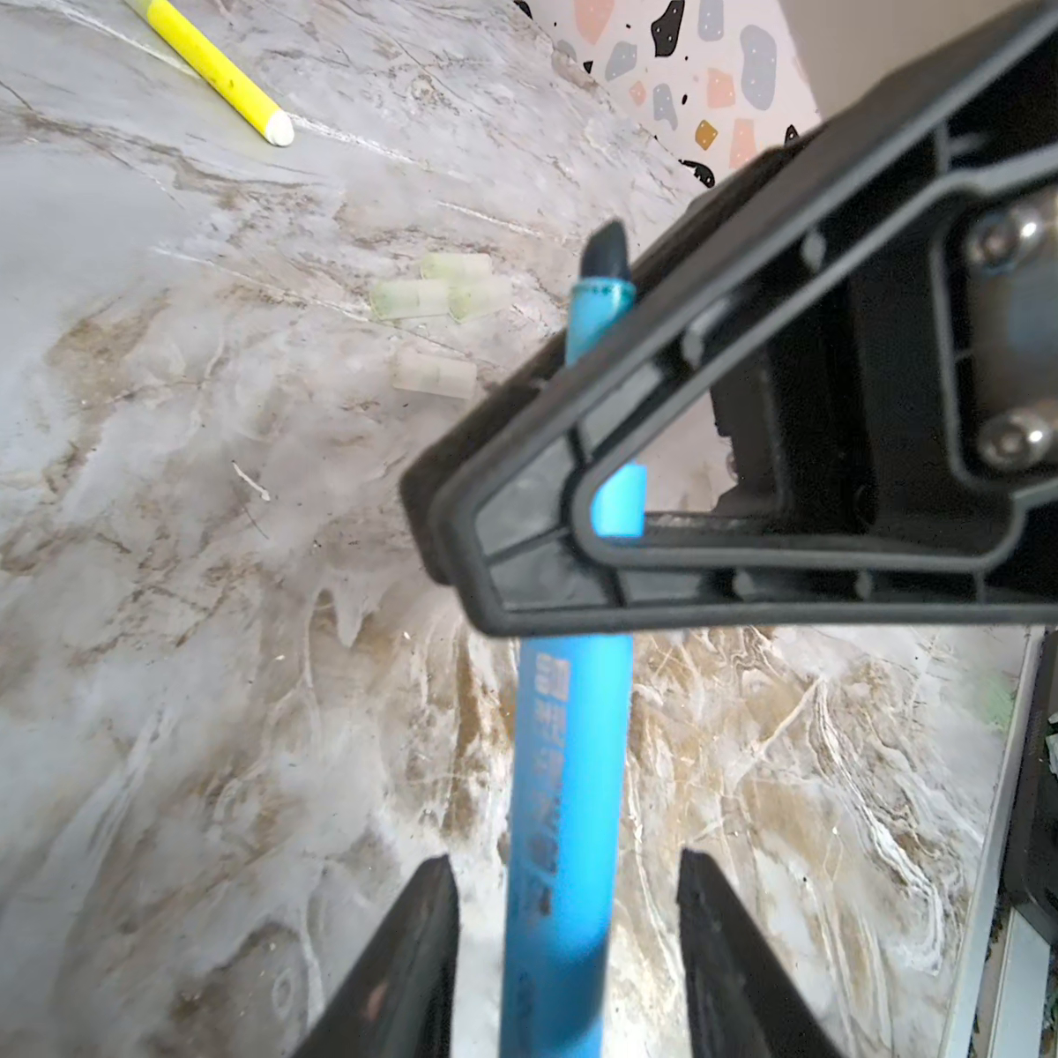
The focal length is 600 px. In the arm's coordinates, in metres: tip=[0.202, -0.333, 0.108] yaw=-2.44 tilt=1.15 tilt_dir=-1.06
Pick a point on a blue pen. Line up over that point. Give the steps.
Blue pen: at (575, 670)
Going straight down, the gripper lands at: (569, 900)
Offset right in the picture ≈ -0.014 m
Offset up in the picture ≈ 0.019 m
Picture right, in the arm's axes = (cos(yaw), sin(yaw)) = (cos(-2.44), sin(-2.44)) = (-0.764, -0.645)
Picture up, in the arm's axes = (-sin(yaw), cos(yaw)) = (0.645, -0.764)
Move = offset right × picture right + offset up × picture up = -0.014 × (-0.764, -0.645) + 0.019 × (0.645, -0.764) = (0.023, -0.005) m
Goal = tip + move = (0.202, -0.333) + (0.023, -0.005) = (0.225, -0.338) m
Distance to move = √(0.023² + (-0.005)²) = 0.024 m
Already lined up (within 0.02 m)? 0.024 ≥ 0.02, so no
